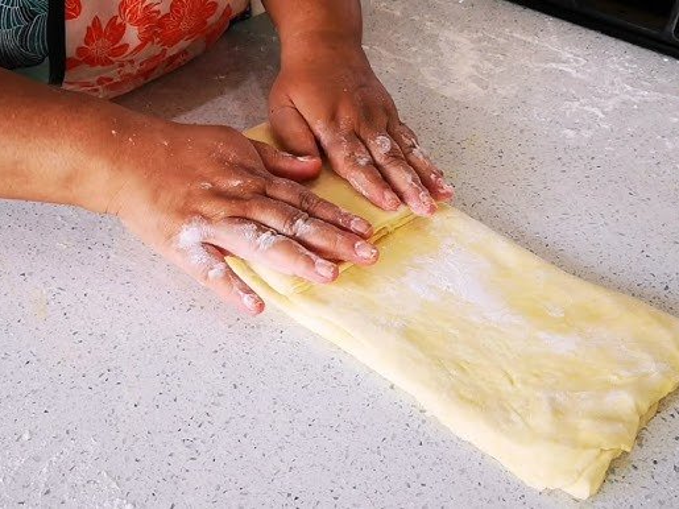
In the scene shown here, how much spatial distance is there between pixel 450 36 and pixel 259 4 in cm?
27

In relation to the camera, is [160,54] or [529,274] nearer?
[529,274]

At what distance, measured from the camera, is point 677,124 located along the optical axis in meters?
1.01

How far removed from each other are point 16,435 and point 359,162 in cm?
41

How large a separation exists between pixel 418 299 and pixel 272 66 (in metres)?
0.47

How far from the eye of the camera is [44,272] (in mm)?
804

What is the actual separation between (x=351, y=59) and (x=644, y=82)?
0.43 meters

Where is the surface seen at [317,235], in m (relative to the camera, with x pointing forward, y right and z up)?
(0.72, -0.02, 0.02)

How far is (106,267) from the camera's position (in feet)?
2.66

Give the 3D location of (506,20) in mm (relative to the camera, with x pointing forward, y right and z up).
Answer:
(1168, 248, 346)

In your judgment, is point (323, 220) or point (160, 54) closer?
point (323, 220)

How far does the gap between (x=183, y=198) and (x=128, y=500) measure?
0.89 ft

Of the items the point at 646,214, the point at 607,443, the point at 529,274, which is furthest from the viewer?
the point at 646,214

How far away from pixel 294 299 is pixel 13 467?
0.28 m

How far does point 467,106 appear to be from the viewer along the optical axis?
1.01m

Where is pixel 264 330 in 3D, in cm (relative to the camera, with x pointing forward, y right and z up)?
(76, -7, -7)

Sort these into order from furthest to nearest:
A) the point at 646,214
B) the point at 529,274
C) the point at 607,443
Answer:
the point at 646,214 → the point at 529,274 → the point at 607,443

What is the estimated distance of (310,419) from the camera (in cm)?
69

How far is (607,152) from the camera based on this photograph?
953mm

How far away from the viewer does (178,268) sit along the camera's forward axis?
2.66ft

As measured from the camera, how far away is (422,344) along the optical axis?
68 centimetres

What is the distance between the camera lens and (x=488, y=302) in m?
0.71

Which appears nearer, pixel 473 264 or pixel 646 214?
pixel 473 264
